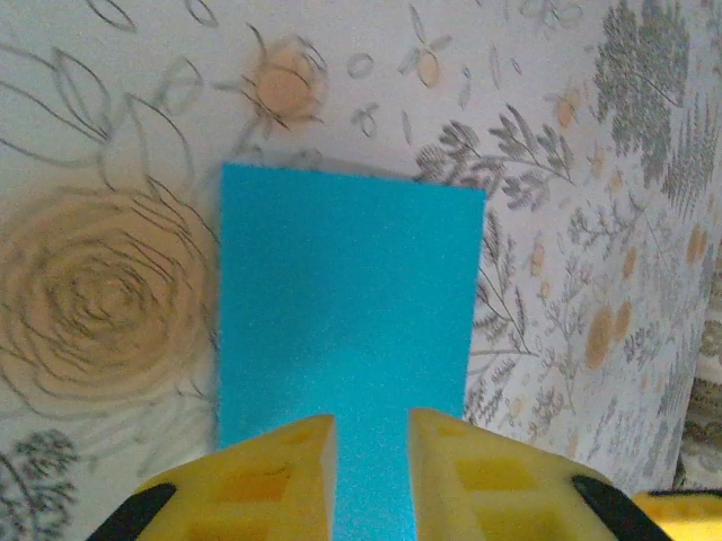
To center the paper at column 344, row 293 on the gripper's axis, what sideways and vertical motion is required in cm?
0.7 cm left, 1.9 cm up
how far forward must the claw go to be level with the paper at column 344, row 293
(in cm)
2.8 cm
